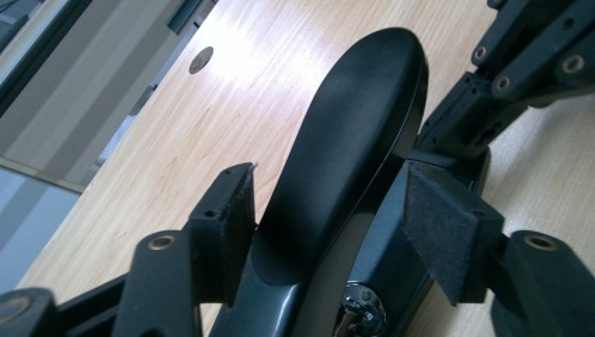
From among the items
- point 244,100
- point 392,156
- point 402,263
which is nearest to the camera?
point 392,156

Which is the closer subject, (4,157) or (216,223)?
(216,223)

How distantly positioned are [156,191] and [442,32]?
12.50 inches

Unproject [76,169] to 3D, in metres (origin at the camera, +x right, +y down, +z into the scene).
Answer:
(-0.918, 0.004, 1.250)

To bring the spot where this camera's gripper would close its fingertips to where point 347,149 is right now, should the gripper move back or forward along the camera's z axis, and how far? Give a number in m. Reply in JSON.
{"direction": "back", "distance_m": 0.033}

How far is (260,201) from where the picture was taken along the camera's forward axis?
9.67 inches

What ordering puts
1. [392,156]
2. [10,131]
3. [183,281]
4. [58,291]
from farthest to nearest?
[10,131]
[58,291]
[392,156]
[183,281]

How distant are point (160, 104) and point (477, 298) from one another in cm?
46.5

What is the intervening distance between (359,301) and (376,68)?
0.114m

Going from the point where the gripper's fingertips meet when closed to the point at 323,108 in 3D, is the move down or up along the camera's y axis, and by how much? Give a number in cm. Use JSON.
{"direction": "up", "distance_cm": 2.5}

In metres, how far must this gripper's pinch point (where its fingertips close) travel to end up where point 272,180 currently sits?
0.138

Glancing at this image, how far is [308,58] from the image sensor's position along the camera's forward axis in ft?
0.968

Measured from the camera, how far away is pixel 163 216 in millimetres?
312

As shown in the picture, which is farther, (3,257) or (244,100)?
(3,257)

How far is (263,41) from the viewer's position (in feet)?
1.183

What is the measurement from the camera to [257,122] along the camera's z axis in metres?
0.295

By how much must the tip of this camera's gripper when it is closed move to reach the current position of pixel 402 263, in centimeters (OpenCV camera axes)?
(4.2, 4.0, 3.9)

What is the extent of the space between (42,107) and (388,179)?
1442 millimetres

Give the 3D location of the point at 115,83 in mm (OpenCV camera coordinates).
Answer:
(-772, -359, 1279)

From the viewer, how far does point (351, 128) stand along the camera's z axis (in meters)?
0.092

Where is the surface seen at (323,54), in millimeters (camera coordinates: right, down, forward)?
(24, -107, 285)

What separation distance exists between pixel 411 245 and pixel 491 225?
0.308ft

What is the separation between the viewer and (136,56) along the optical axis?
130.5 centimetres

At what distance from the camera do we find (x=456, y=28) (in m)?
0.213

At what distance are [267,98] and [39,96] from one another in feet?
4.050

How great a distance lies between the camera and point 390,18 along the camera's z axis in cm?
25.5
